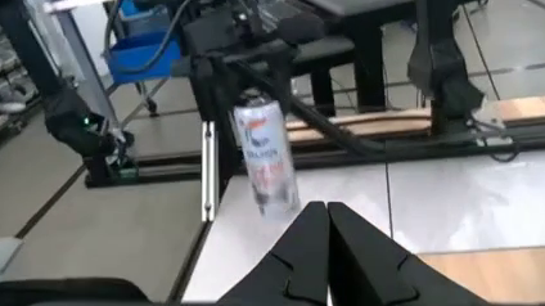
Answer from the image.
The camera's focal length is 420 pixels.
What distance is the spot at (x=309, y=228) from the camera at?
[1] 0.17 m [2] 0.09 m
2
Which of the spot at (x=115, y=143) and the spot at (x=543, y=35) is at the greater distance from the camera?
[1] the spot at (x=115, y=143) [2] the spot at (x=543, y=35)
2
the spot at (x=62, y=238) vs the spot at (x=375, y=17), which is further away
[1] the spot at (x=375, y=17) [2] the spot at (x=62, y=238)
2
